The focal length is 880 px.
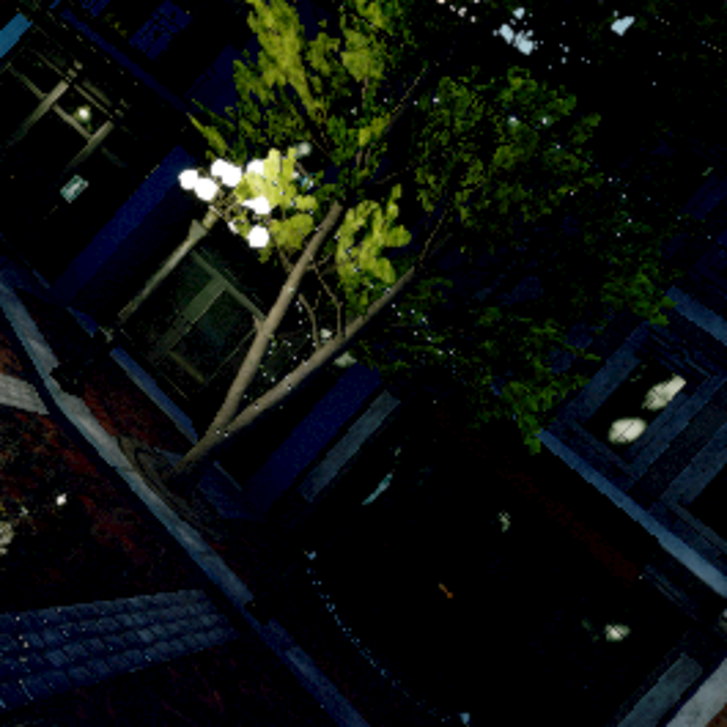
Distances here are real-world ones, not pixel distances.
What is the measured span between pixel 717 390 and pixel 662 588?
2.73 metres

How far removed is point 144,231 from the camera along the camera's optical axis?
15.1m

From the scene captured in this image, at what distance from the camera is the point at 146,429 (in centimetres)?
1232

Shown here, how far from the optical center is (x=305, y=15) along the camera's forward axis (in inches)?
592

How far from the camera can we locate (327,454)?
45.7 ft

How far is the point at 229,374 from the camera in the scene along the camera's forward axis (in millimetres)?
15074

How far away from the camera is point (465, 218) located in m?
10.1

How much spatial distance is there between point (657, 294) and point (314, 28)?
319 inches

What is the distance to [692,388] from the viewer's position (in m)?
13.3

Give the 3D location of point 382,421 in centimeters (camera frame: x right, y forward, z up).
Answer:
(17, 1381, -78)

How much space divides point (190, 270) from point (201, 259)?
29 cm

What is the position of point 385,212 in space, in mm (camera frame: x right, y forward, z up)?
(175, 9365, 1646)

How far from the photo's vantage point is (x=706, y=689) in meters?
12.4

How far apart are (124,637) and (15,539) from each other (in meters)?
1.10

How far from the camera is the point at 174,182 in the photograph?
582 inches

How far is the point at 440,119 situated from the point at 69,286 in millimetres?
7452

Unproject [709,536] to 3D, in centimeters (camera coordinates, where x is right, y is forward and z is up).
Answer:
(435, 1299, -212)
